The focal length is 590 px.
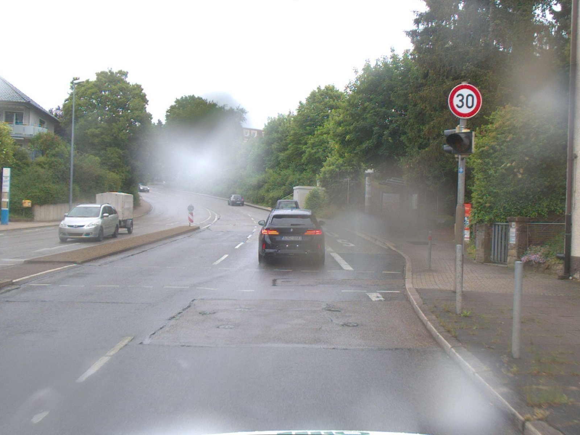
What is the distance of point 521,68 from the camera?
33.3 feet

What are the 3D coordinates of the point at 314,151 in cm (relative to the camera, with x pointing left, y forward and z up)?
(-313, 7429, 795)

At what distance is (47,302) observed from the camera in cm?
1002

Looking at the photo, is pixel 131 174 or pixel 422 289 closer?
pixel 422 289

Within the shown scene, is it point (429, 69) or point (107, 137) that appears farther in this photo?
point (107, 137)

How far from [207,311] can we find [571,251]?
8.23m

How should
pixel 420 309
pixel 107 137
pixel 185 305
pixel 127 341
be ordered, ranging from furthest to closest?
1. pixel 107 137
2. pixel 185 305
3. pixel 420 309
4. pixel 127 341

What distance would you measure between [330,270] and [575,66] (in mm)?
7368

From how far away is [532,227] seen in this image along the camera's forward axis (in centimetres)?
1485

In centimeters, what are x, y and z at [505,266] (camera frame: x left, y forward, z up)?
(-573, 1556, -125)

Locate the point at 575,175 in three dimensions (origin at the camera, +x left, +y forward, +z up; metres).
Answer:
(-6.27, 12.82, 0.87)

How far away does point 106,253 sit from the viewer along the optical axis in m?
19.2

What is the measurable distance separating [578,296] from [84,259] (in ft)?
42.4

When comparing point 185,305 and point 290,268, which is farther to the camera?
point 290,268

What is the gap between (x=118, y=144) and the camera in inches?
2395

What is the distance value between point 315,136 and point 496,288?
65852 millimetres

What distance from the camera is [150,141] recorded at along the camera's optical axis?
6173 centimetres

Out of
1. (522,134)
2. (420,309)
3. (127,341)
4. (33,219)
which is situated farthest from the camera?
(33,219)

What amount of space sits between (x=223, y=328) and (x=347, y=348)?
1.99 metres

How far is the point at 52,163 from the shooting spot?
45572mm

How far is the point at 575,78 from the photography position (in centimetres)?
1282

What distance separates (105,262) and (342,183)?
126 feet

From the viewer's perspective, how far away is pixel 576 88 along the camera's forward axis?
41.9ft
